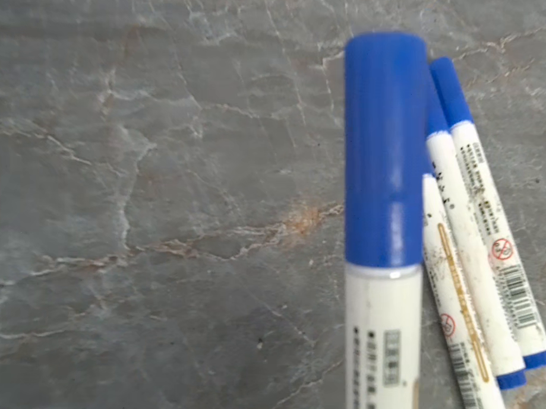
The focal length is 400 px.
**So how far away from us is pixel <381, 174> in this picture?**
0.061m

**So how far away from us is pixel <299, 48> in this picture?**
0.192m

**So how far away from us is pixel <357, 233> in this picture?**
0.064m

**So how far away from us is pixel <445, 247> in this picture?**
0.147m

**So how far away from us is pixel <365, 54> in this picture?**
0.062m

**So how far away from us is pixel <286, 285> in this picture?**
0.151m

